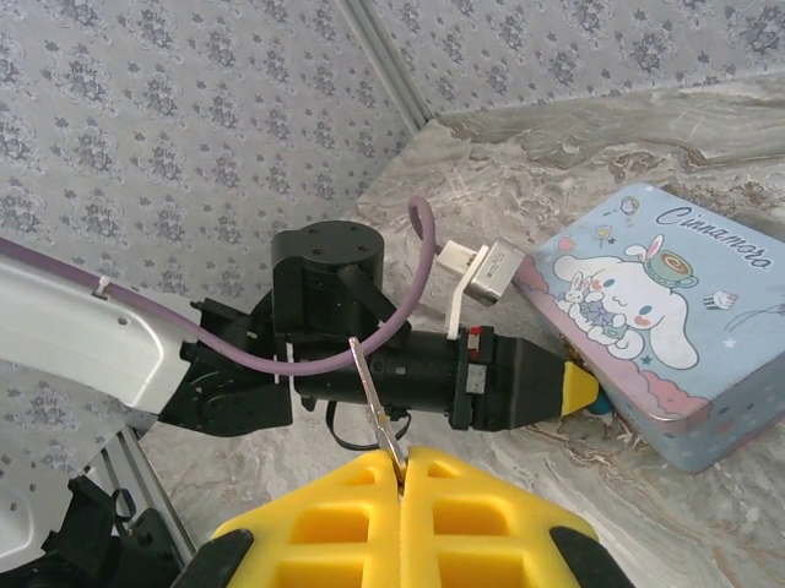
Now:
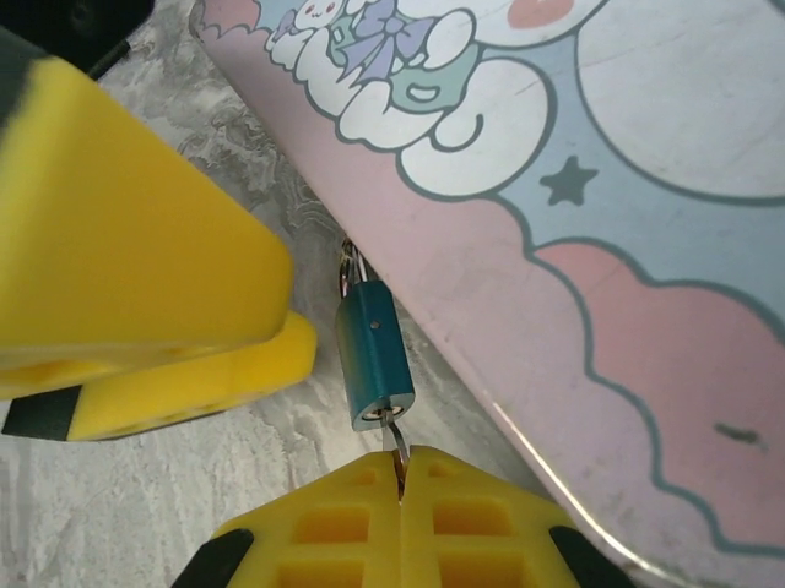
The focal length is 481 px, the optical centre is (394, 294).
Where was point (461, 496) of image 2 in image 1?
moved
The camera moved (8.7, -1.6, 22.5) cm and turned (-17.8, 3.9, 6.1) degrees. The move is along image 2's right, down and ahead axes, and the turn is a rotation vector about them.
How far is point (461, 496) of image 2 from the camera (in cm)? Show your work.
In image 1: it moved, so can't triangulate
Depth ≈ 7.2 cm
